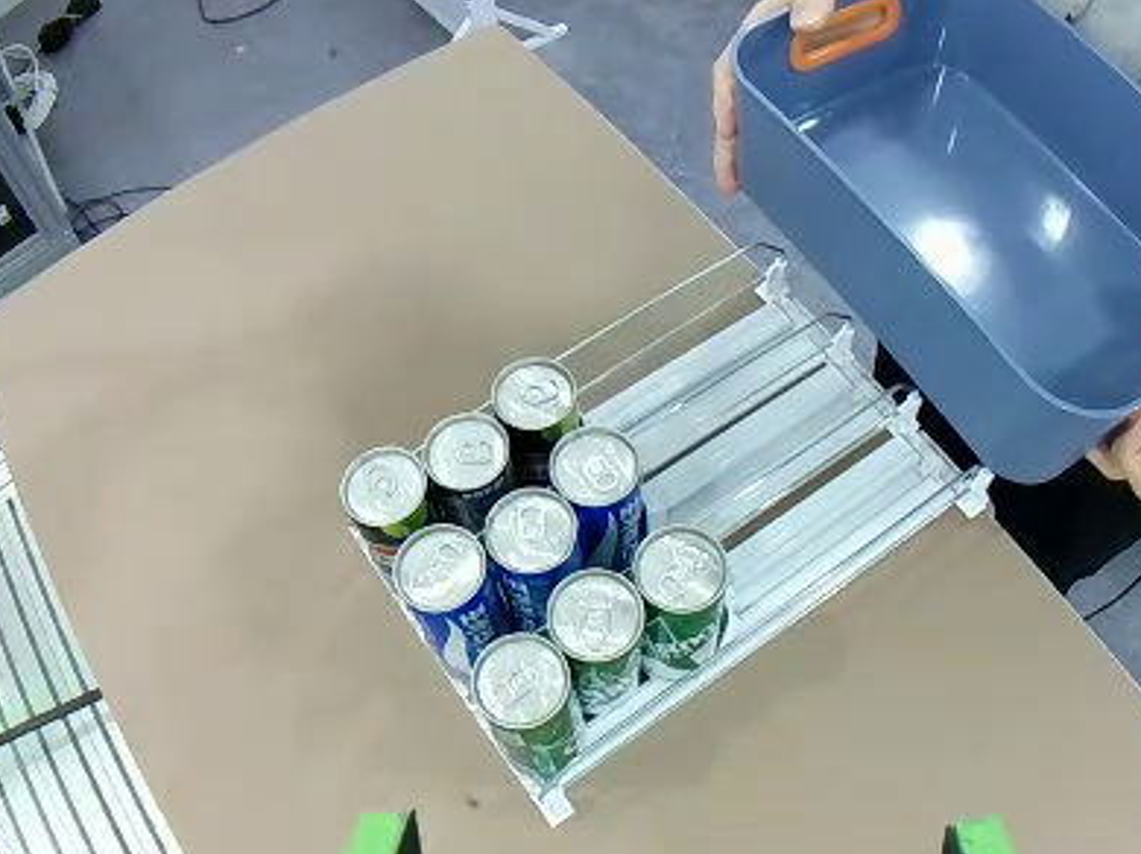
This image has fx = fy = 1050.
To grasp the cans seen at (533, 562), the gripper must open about 4.9 centimeters.
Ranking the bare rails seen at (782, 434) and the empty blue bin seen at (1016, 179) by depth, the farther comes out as the bare rails.
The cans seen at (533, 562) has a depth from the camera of 56.5 centimeters.
